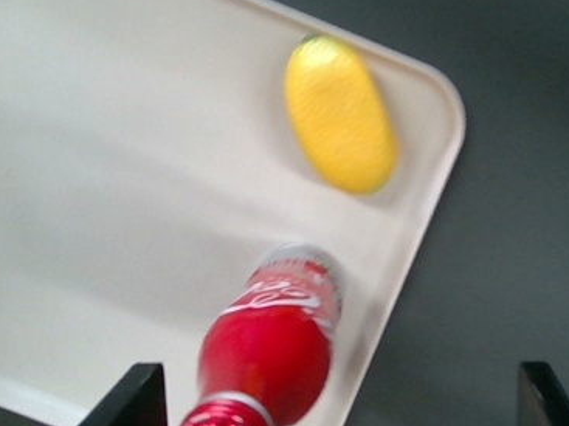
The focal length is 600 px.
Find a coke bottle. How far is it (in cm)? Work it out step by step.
Location: (261, 369)
Edge pixels: (200, 352), (301, 417)
Size in the image = sqrt((301 - 200)^2 + (417 - 352)^2) = 120 px
Actual size ≈ 4.5 cm
Distance from the camera = focal length * actual size / size in the image = 600 * 4.5 / 120 = 22.5 cm
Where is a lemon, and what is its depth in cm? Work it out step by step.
Location: (340, 113)
Edge pixels: (305, 38), (371, 192)
Size in the image = sqrt((371 - 305)^2 + (192 - 38)^2) = 168 px
Actual size ≈ 8.5 cm
Distance from the camera = focal length * actual size / size in the image = 600 * 8.5 / 168 = 30.4 cm
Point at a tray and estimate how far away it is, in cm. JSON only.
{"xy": [55, 135], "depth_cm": 33.7}
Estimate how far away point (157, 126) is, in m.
0.338
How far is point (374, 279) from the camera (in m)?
0.346
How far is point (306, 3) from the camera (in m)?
0.334
